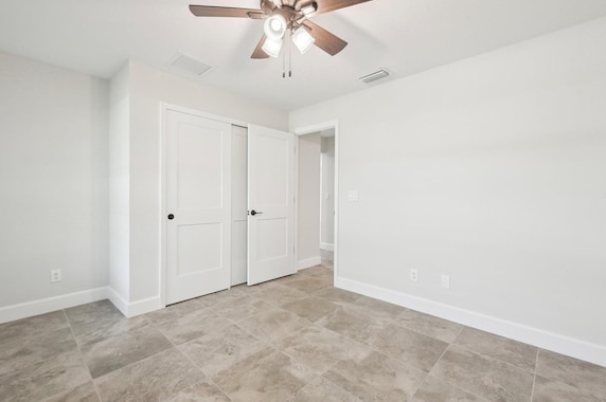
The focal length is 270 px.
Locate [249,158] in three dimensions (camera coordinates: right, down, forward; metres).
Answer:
(-0.70, -0.57, 3.48)

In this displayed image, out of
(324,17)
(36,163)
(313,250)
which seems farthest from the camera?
(313,250)

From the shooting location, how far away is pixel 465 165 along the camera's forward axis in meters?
2.50

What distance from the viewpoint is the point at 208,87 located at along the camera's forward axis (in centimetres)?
317

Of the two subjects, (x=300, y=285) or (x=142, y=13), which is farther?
(x=300, y=285)

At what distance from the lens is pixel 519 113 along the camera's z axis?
2.22 meters

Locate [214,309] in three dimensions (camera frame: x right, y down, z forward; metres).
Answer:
(-0.93, 1.13, 2.83)

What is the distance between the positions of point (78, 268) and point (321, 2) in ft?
11.3

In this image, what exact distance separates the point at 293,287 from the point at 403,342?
159cm

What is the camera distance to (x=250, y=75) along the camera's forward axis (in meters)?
2.88

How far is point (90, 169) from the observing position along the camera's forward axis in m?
2.97

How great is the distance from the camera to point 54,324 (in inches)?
98.6

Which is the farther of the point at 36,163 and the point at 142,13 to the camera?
the point at 36,163

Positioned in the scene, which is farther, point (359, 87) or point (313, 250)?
point (313, 250)

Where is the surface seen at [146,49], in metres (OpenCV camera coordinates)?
(-1.42, -1.39, 2.40)

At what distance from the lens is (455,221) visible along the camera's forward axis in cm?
257

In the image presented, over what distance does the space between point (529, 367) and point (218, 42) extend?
3462mm

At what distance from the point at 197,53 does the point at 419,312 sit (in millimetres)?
3347

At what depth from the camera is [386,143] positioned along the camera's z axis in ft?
10.0

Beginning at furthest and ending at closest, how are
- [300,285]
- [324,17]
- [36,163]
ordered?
1. [300,285]
2. [36,163]
3. [324,17]

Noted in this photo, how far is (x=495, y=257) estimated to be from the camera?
2.36 meters

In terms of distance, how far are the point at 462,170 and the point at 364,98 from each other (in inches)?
55.7

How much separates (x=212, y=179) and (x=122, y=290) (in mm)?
1477
